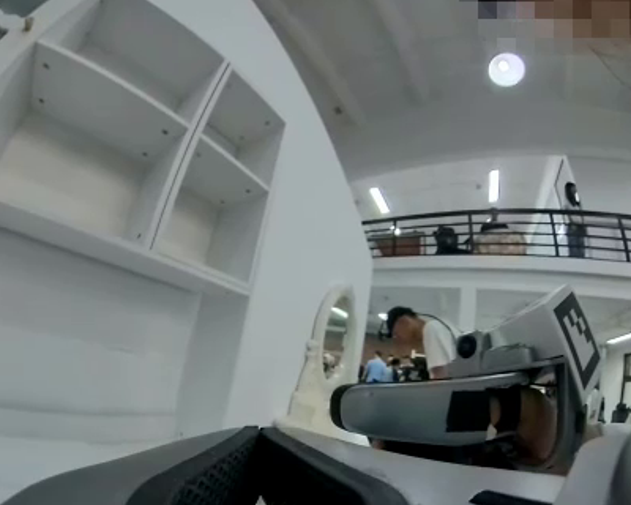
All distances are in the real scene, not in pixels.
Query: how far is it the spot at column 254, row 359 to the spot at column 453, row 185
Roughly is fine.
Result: 526 cm
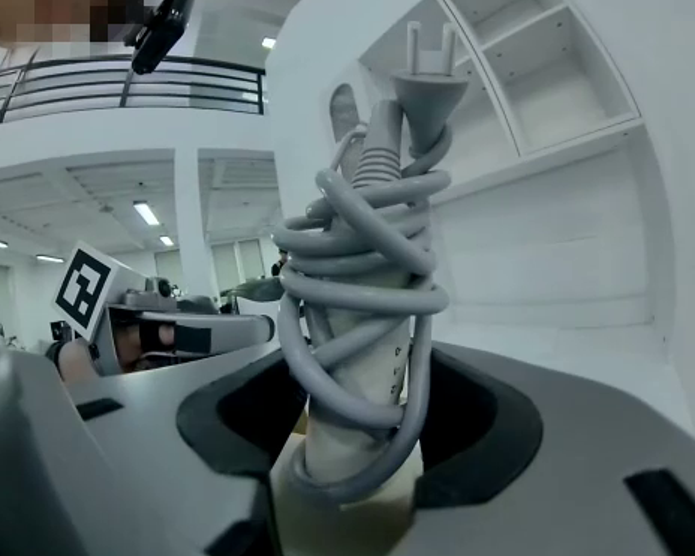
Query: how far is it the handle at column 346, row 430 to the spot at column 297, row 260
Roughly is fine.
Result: 8 cm
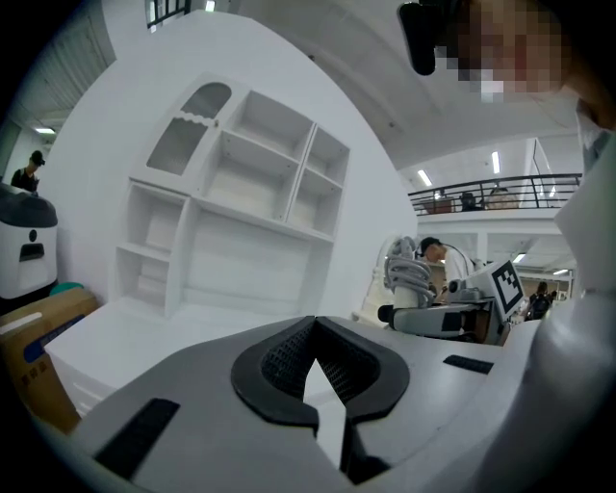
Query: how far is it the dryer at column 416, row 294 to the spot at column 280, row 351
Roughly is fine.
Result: 17 cm
